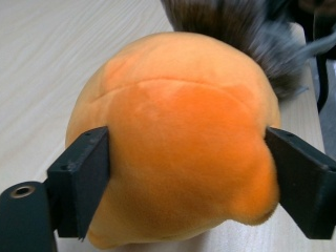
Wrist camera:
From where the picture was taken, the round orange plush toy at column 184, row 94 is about 0.080 m away.
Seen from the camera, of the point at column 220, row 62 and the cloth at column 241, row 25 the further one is the cloth at column 241, row 25.
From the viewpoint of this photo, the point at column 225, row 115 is 0.079 m away.
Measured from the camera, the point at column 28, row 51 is 0.298 m away.
